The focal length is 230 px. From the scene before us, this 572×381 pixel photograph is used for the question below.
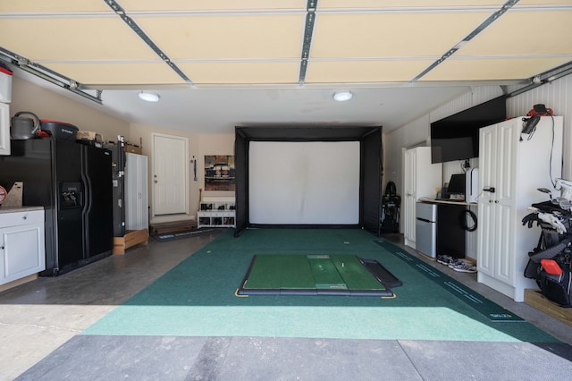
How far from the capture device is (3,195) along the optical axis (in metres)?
3.10

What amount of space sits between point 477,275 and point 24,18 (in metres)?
5.49

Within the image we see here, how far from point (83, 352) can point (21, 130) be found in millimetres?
3257

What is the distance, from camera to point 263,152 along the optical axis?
6996mm

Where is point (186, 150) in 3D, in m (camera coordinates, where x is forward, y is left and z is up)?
(7.15, 3.10, 1.24)

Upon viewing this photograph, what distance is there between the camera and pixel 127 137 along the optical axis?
6.12m

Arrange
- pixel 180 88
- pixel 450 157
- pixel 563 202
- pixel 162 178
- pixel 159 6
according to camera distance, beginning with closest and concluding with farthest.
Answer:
pixel 159 6
pixel 563 202
pixel 180 88
pixel 450 157
pixel 162 178

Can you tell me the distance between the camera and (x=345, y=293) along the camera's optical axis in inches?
108

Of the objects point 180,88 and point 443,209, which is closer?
point 180,88

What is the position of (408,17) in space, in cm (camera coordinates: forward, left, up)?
(173, -92, 130)

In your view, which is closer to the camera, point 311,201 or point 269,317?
point 269,317

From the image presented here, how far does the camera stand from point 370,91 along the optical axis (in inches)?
153

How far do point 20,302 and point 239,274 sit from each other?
2.46 m

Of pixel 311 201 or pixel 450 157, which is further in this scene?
pixel 311 201

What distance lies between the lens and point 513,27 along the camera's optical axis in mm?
1821

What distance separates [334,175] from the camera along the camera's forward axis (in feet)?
22.9

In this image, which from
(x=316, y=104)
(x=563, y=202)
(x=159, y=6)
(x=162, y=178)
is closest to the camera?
(x=159, y=6)

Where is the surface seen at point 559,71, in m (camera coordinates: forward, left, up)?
(2.48, -2.95, 1.28)

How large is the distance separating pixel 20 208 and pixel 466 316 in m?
5.42

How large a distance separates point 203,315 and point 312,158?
17.7ft

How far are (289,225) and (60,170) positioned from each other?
17.0 feet

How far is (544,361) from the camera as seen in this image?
68.1 inches

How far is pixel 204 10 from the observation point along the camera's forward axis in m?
1.67
